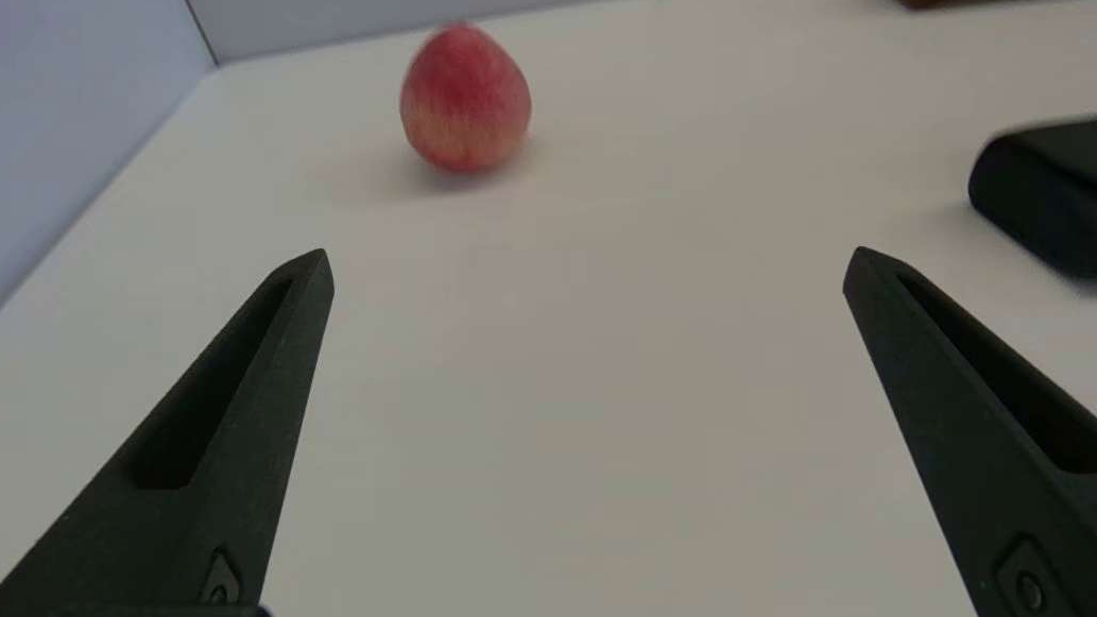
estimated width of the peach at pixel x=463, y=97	0.073 meters
